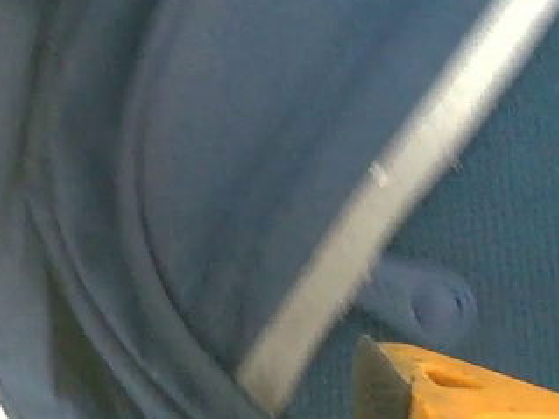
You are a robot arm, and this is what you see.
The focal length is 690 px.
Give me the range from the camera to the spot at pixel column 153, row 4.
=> 5.2 inches.
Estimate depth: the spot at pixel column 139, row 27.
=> 5.2 inches.
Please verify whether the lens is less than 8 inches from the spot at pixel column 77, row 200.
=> Yep.
